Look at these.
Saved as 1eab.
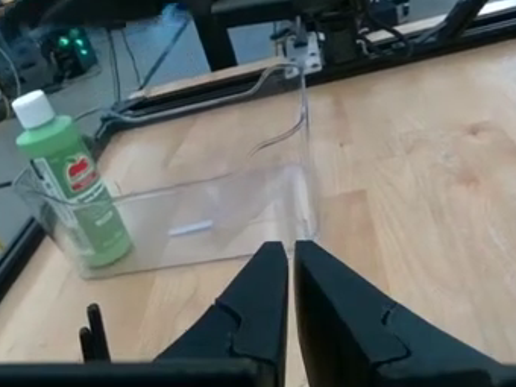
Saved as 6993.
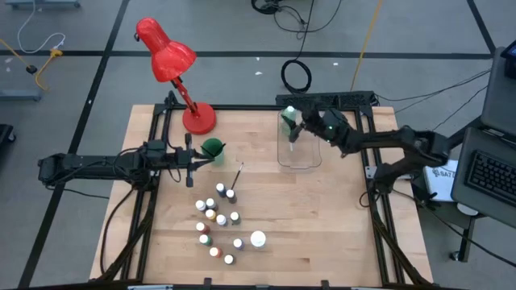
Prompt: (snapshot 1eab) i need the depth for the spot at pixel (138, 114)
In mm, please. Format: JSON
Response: {"answer_mm": 736}

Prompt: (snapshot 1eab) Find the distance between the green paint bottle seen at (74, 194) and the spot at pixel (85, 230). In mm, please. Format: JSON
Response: {"answer_mm": 31}

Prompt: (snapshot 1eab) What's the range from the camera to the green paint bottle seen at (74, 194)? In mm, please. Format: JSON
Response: {"answer_mm": 408}

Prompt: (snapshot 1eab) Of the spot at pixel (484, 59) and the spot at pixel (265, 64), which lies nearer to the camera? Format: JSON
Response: {"answer": "spot at pixel (484, 59)"}

